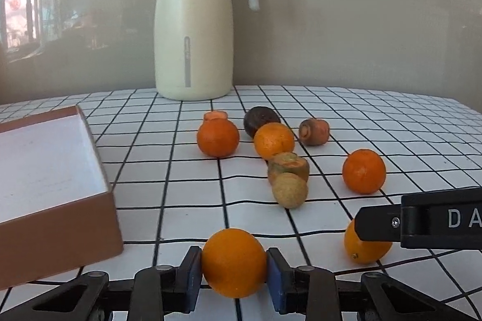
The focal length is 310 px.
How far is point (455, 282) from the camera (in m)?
0.155
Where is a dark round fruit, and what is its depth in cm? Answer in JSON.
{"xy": [258, 116], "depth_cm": 33.4}
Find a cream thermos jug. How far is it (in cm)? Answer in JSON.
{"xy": [194, 6], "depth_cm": 40.3}
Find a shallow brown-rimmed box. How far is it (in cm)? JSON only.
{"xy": [11, 204], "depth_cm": 21.5}
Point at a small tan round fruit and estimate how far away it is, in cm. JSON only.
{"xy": [288, 188], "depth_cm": 21.9}
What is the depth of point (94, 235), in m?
0.164
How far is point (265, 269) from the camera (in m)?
0.135
